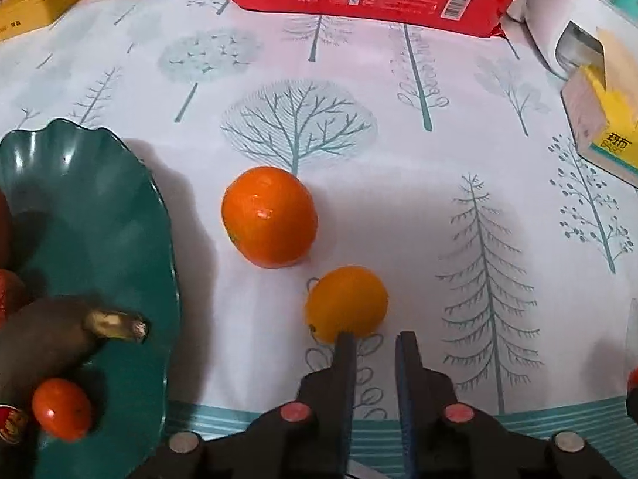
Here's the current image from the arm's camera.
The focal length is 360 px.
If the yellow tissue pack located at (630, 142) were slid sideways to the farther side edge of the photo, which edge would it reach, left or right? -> left
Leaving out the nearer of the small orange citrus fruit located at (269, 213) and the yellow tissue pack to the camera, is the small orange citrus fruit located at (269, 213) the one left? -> no
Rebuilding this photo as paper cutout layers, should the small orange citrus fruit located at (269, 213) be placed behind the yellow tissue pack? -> no
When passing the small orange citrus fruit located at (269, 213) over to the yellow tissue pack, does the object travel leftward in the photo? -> no
